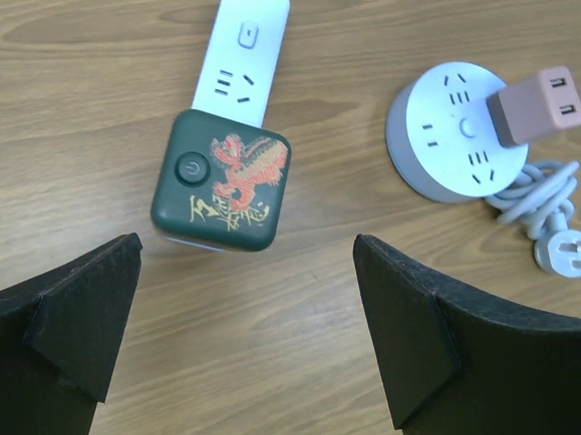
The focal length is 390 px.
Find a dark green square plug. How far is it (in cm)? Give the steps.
Location: (225, 166)
Opposite edges: (207, 246), (238, 122)
Apparent size = sqrt((238 - 207)**2 + (246 - 122)**2) = 128 px
True size ~ 5.8 cm
Depth = focal length * true size / apparent size = 390 * 5.8 / 128 = 17.7 cm
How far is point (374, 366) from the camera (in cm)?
27.3
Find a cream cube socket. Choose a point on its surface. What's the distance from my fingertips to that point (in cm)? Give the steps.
Where the fingertips would meet: pixel (247, 242), depth ~ 14.9 cm
Cream cube socket: pixel (539, 106), depth ~ 24.4 cm
Ahead = object depth - fingertip depth = 24.4 - 14.9 = 9.5 cm
Right of the fingertips ~ 18.0 cm
Down from the fingertips ~ -7.5 cm
Straight-line distance = sqrt(ahead**2 + right**2 + down**2) = sqrt(9.5**2 + 18.0**2 + (-7.5)**2) = 21.7 cm
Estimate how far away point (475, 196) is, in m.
0.273
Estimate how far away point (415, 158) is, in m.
0.268
